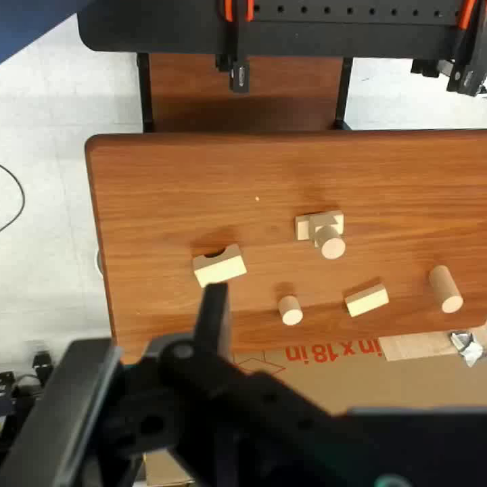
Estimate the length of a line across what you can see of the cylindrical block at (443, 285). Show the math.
True size ≈ 7.4 cm
Edges: (435, 268), (455, 310)
Size in pixels = √((455 − 435)² + (310 − 268)²) = 47 px
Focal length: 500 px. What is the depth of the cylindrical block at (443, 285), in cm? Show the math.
Depth = focal length × true size / size in pixels = 500 × 7.4 / 47 = 78.7 cm
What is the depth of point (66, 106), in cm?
123.3
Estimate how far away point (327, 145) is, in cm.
59.4
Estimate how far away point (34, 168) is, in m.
1.305
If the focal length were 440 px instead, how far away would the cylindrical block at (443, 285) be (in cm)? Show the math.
Depth = focal length × true size / size in pixels = 440 × 7.4 / 47 = 69.3 cm
